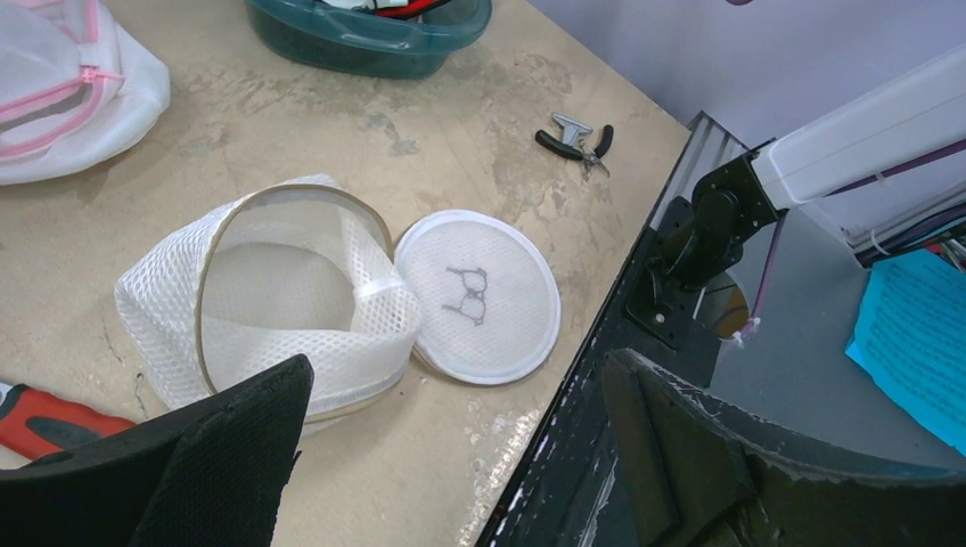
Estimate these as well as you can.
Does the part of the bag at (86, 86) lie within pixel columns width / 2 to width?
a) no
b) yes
a
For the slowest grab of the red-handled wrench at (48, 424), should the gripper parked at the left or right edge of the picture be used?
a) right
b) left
a
